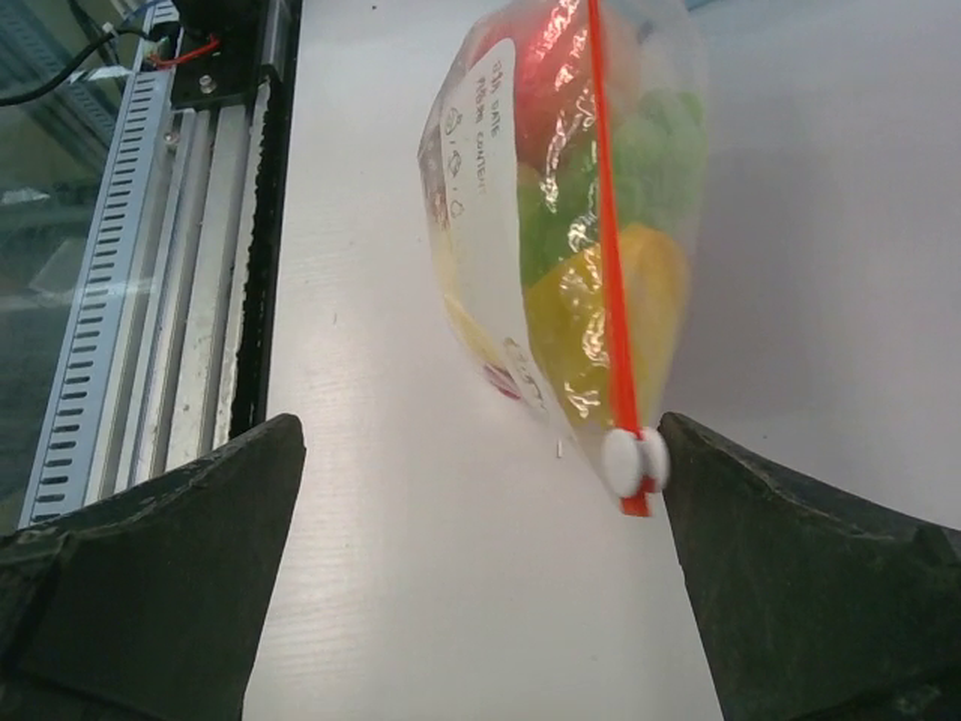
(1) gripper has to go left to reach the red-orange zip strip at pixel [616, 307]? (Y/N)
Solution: N
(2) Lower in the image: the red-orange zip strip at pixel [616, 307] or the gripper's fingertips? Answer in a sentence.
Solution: The gripper's fingertips are lower in the image.
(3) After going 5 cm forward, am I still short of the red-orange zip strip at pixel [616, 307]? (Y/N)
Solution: N
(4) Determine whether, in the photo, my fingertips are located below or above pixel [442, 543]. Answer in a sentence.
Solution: In the photo, the fingertips are above pixel [442, 543].
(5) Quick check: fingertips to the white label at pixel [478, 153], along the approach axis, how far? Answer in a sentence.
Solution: Ignoring sideways offset, the white label at pixel [478, 153] is ahead of the fingertips along the gripper's axis by 0.099 m.
